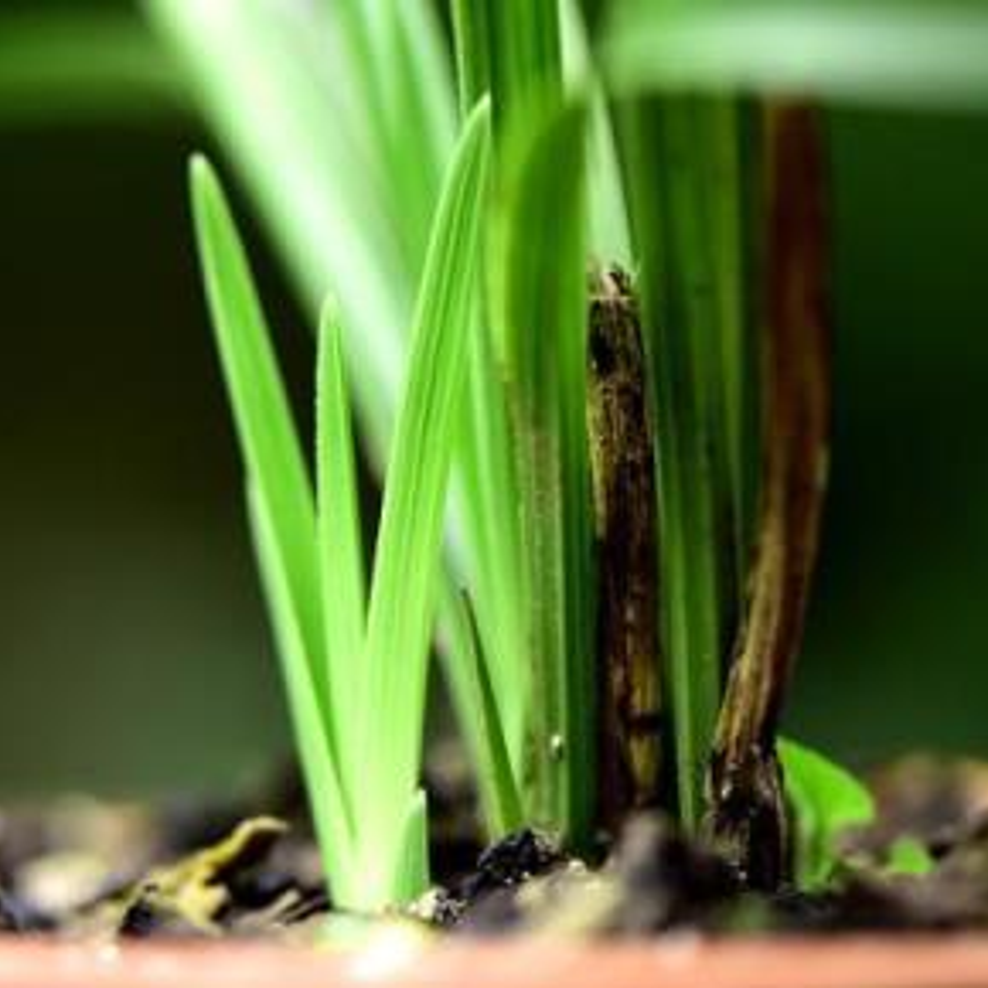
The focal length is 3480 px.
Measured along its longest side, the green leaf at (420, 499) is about 81 millimeters.
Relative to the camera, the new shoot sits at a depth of 358 millimeters.
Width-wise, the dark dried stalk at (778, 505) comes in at 6 millimeters.
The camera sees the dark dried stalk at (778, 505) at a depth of 356 millimeters.
